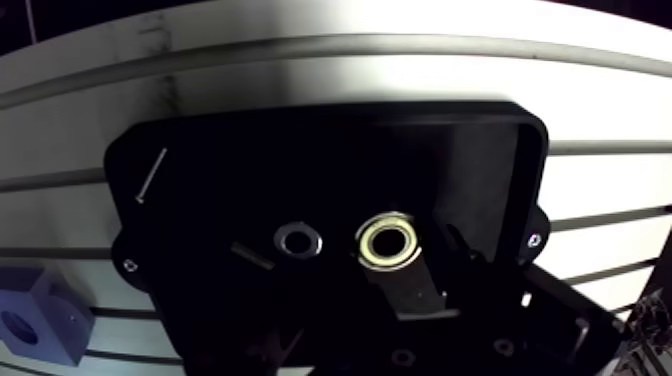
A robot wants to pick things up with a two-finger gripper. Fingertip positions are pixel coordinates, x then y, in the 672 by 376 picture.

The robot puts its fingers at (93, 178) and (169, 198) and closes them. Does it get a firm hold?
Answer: Yes

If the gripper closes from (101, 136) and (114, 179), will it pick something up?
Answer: No

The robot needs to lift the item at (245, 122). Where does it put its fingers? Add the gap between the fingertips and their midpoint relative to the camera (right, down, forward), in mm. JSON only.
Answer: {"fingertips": [[268, 92], [282, 143]], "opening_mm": 23, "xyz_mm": [-19, -31, 157]}

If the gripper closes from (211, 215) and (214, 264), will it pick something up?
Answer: No

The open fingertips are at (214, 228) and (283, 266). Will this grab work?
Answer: Yes

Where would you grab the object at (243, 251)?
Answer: [[238, 265], [262, 228]]

